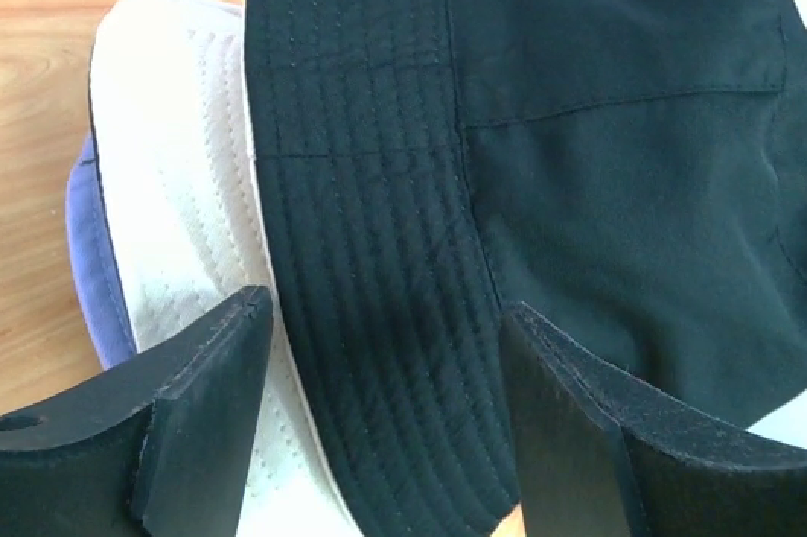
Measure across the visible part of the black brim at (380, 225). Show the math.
Real size ≈ 4.9 cm
Endpoints: (269, 239), (470, 215)
Apparent size = √((470 - 269)² + (239 - 215)²) = 202 px
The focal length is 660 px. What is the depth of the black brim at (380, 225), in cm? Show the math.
Depth = focal length × real size / apparent size = 660 × 4.9 / 202 = 16.0 cm
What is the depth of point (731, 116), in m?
0.164
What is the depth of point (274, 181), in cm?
15.3
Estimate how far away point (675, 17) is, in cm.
17.1
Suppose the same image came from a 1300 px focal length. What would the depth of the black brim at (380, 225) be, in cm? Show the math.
Depth = focal length × real size / apparent size = 1300 × 4.9 / 202 = 31.5 cm
